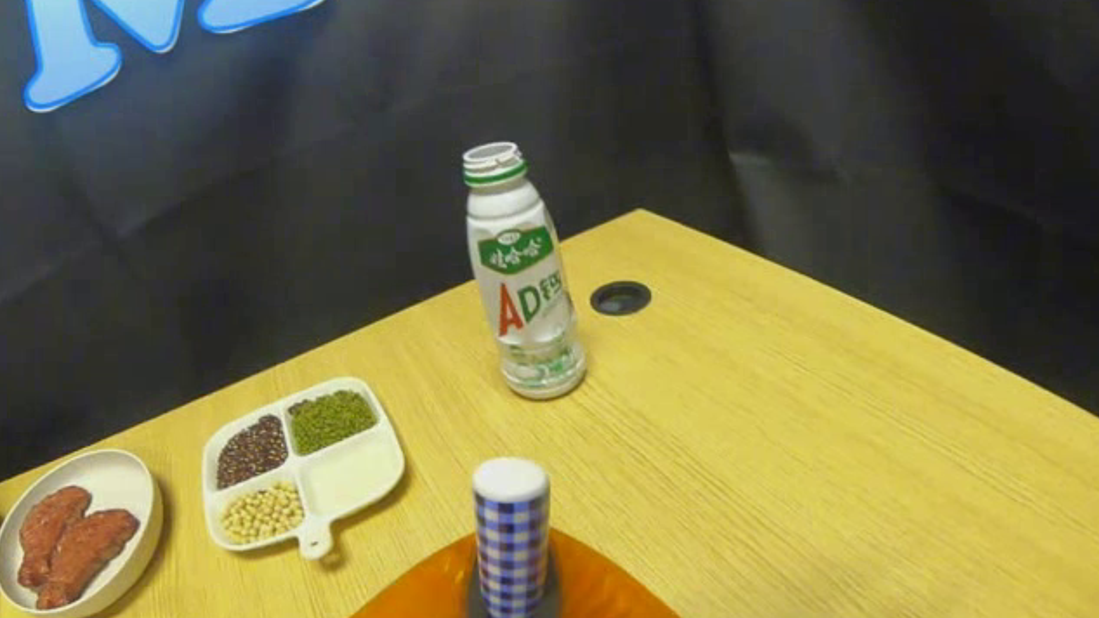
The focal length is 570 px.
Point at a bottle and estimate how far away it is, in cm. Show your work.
Position in the image: (511, 226)
Edges: (477, 281), (559, 260)
Apparent span = √((559 − 477)² + (281 − 260)²) = 85 px
Physical span ≈ 5.1 cm
Depth = focal length × physical span ÷ apparent span = 570 × 5.1 ÷ 85 = 34.2 cm
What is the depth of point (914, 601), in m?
0.189
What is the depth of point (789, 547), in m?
0.243
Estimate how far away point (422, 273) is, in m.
0.664
